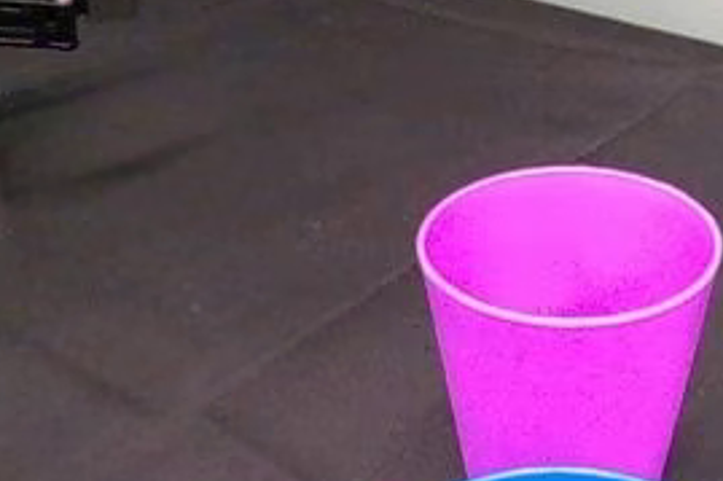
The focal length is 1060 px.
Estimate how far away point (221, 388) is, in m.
0.318
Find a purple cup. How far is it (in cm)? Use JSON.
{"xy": [568, 275], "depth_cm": 26.1}
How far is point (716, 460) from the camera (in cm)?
28.6
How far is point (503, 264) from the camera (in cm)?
25.6
